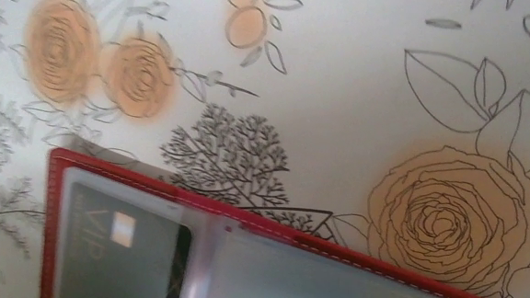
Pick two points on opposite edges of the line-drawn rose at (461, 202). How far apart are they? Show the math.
Real span ≈ 3.3 cm
Edge pixels: (436, 279), (478, 155)
Span in pixels = √((478 − 436)² + (279 − 155)²) = 131 px
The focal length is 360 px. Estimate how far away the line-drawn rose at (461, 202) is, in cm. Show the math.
Distance from the camera = focal length × real span ÷ span in pixels = 360 × 3.3 ÷ 131 = 9.1 cm
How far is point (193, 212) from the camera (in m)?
0.11
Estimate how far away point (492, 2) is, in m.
0.08
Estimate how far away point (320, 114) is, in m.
0.10
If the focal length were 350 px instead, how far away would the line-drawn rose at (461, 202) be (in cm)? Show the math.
Distance from the camera = focal length × real span ÷ span in pixels = 350 × 3.3 ÷ 131 = 8.8 cm
